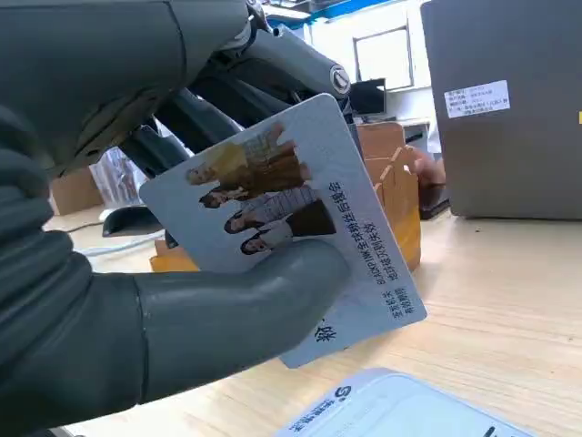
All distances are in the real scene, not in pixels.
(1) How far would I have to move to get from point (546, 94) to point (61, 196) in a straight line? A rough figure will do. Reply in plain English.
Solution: About 1061 mm, straight-line.
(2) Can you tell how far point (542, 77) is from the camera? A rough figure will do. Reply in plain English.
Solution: That's 352 mm.
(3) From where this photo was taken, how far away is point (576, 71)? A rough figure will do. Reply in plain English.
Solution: About 333 mm.
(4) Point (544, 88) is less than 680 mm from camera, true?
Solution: Yes.
